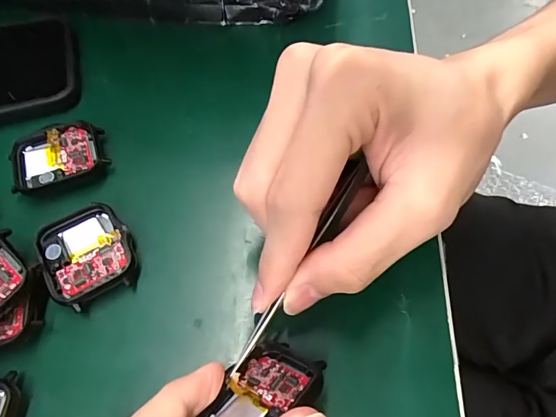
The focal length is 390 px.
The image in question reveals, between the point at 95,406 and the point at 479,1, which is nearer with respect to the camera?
the point at 95,406

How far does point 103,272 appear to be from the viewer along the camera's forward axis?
17.6cm

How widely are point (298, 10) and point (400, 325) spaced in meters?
0.209

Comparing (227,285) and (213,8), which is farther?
(213,8)

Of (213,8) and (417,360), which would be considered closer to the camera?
(417,360)

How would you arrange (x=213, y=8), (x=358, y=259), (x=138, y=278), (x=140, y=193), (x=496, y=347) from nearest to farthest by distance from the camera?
(x=358, y=259) < (x=138, y=278) < (x=140, y=193) < (x=213, y=8) < (x=496, y=347)

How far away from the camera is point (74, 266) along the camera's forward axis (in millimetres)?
177

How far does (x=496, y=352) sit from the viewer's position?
325 millimetres

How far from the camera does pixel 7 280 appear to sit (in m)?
0.165

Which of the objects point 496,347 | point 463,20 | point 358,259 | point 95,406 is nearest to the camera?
point 358,259

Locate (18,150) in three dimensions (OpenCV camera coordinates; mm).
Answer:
(-137, -31, 206)

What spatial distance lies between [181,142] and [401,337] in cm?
16.2

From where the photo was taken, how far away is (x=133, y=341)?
0.168m

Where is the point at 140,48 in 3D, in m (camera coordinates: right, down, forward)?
(-0.095, -0.111, 0.269)

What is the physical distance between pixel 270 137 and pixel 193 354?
0.318 ft

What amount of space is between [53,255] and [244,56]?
0.583 ft

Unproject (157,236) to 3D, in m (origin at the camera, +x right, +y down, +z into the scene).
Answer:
(-0.061, 0.014, 0.196)

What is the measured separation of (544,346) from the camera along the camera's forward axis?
1.037 feet

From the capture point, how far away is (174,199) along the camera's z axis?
0.213 metres

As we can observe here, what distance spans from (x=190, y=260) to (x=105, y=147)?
8.8cm

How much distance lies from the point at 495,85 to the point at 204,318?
16.2 centimetres

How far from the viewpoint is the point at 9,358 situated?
16.5 centimetres

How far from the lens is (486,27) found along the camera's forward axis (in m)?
1.283
